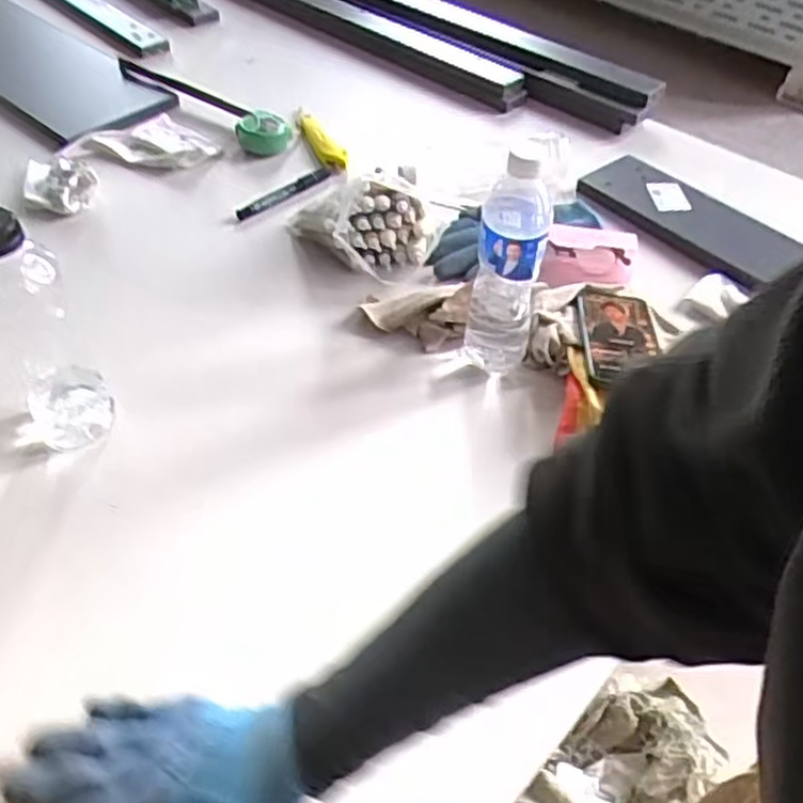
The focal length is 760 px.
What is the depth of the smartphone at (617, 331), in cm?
75.1
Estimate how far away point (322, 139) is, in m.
1.022
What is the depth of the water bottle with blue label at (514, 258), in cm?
70.6
